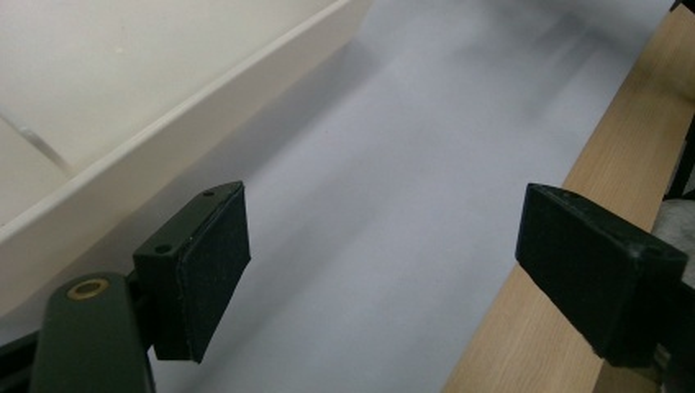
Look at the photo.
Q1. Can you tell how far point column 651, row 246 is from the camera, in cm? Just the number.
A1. 6.9

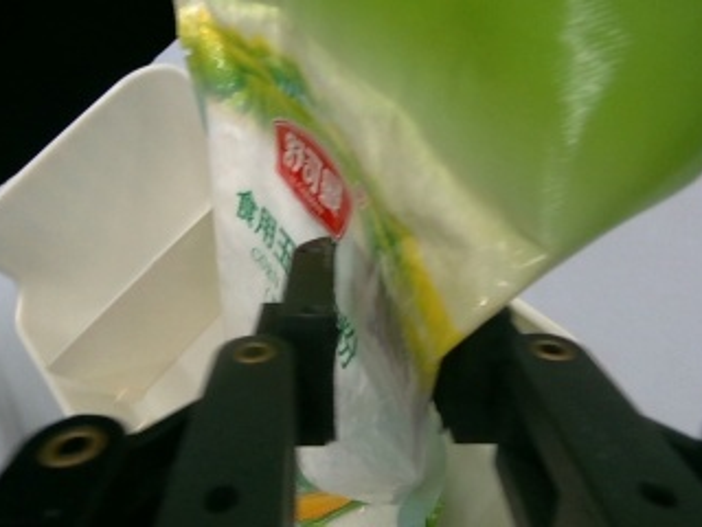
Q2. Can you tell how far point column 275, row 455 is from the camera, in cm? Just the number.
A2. 5.3

